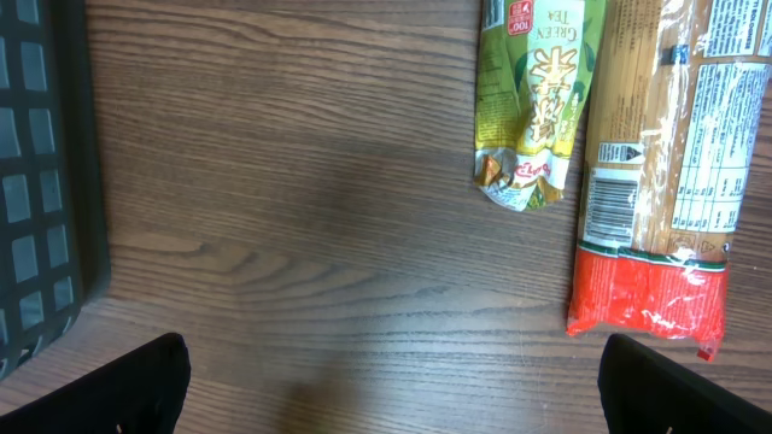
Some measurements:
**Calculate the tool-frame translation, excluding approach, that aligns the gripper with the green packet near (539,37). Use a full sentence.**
The alignment correction needed for the green packet near (539,37) in the tool frame is 0.073 meters to the right and 0.068 meters up.

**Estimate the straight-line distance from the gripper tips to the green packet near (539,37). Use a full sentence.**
The distance from the fingertips to the green packet near (539,37) is 0.168 meters.

